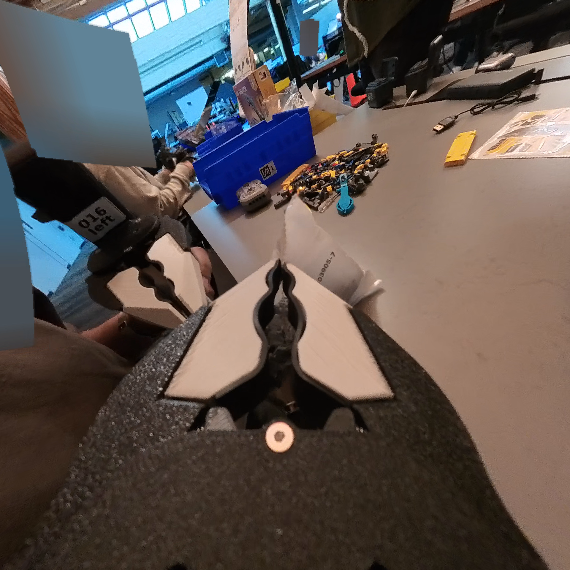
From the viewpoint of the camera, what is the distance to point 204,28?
4809 millimetres

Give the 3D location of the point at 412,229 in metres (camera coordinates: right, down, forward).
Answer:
(0.146, -0.064, 0.273)

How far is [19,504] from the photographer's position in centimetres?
12.8

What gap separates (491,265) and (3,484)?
357 millimetres

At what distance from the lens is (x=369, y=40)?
0.80 m

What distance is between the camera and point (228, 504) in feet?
0.14

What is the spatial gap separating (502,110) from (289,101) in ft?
1.94

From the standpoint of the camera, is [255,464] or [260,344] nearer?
[255,464]

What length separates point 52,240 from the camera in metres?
4.21

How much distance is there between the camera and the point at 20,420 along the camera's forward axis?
0.507ft

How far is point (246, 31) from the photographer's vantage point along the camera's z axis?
0.99 meters

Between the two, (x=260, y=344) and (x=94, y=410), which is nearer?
(x=260, y=344)

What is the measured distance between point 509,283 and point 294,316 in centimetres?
18.9

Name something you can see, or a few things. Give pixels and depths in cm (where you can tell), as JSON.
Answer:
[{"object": "bin", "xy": [259, 160], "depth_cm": 55.0}, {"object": "booklet", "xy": [530, 135], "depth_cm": 30.3}, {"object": "cable", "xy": [447, 123]}, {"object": "yellow plate", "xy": [460, 148], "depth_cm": 33.8}]

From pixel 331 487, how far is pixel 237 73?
1637mm

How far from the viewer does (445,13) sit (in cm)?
68.7

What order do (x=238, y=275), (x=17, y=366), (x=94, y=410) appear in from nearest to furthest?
1. (x=17, y=366)
2. (x=94, y=410)
3. (x=238, y=275)

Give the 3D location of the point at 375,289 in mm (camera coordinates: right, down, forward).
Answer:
(89, 5, 234)
